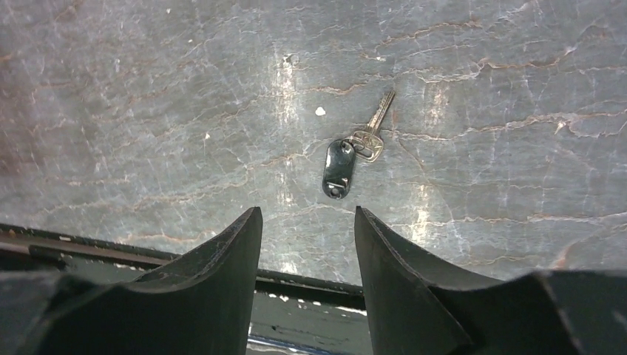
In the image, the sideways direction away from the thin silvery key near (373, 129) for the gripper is left.
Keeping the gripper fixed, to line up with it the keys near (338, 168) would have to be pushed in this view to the left.
